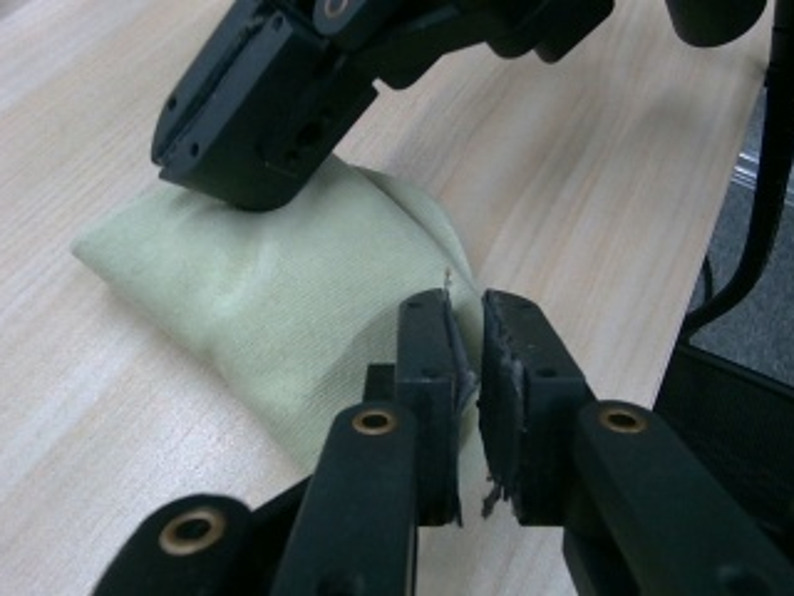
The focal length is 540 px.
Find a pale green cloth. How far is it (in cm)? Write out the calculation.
Position in the image: (274, 289)
Endpoints: (192, 351), (431, 201)
Size in the image = √((431 - 192)² + (351 - 201)²) = 282 px
Physical size ≈ 6.1 cm
Distance from the camera = focal length × physical size / size in the image = 540 × 6.1 / 282 = 11.7 cm
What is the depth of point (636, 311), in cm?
14.1
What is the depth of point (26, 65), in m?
0.160
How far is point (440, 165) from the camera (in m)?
0.158
